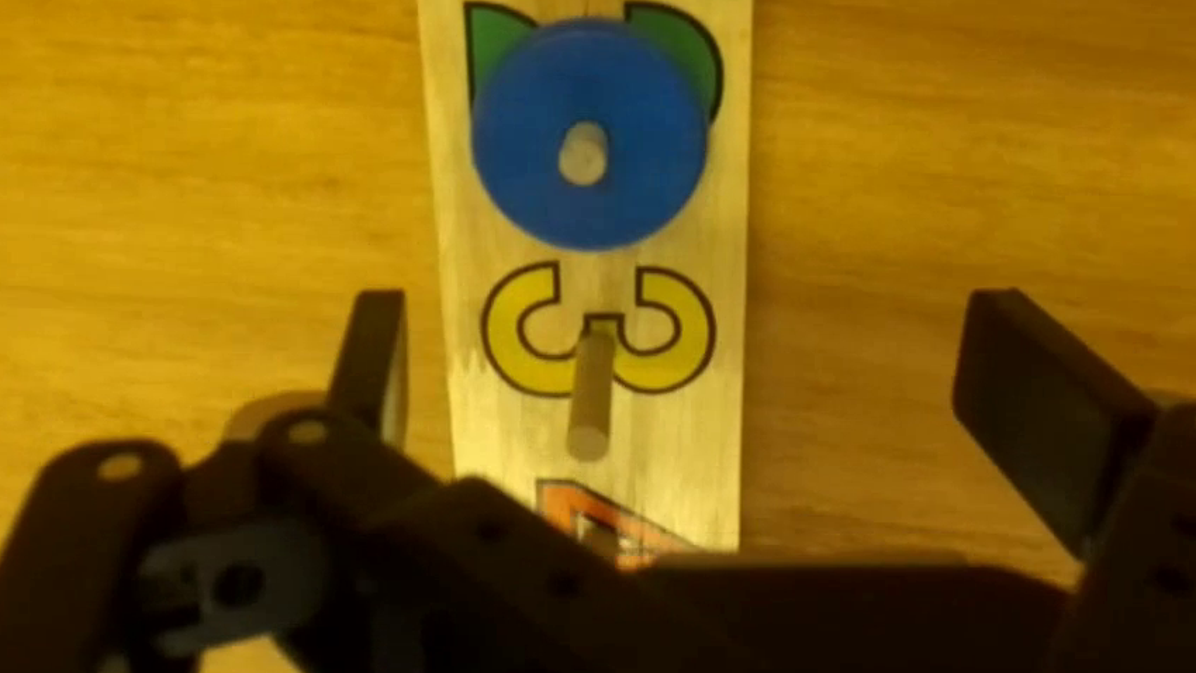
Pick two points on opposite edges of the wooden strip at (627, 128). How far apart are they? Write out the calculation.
Real size ~ 5.6 cm
Edges: (428, 128), (749, 128)
Size in pixels = 749 - 428 = 321 px
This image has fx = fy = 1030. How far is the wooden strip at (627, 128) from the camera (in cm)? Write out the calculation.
Distance = focal length * real size / size in pixels = 1030 * 5.6 / 321 = 18.0 cm
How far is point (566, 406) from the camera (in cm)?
20.0
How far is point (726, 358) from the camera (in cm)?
19.3
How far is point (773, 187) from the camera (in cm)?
18.3
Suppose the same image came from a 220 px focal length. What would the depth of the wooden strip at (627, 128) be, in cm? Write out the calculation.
Distance = focal length * real size / size in pixels = 220 * 5.6 / 321 = 3.8 cm
